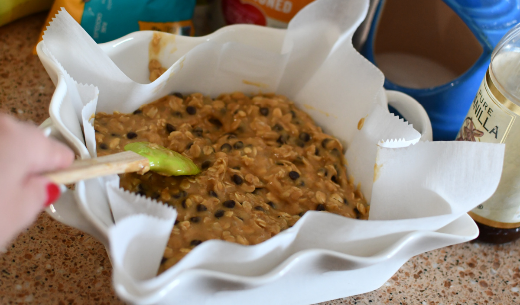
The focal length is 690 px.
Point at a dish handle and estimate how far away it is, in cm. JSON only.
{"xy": [68, 200], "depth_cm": 44.2}
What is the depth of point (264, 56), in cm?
60.3
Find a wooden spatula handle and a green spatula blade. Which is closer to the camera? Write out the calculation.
Wooden spatula handle: pixel (101, 167), depth ≈ 42.4 cm
Green spatula blade: pixel (164, 159), depth ≈ 50.4 cm
Depths: 42.4 < 50.4
Answer: wooden spatula handle
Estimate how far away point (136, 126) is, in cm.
55.5
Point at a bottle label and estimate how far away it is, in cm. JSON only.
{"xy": [486, 118], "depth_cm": 50.7}
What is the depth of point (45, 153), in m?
0.391
